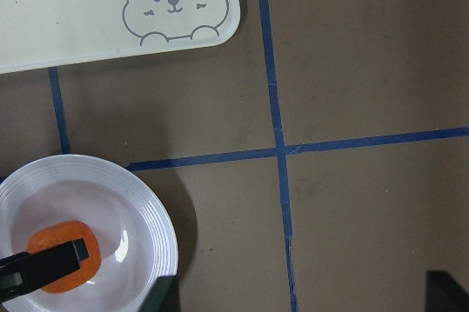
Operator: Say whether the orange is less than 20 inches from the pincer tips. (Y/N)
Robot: Y
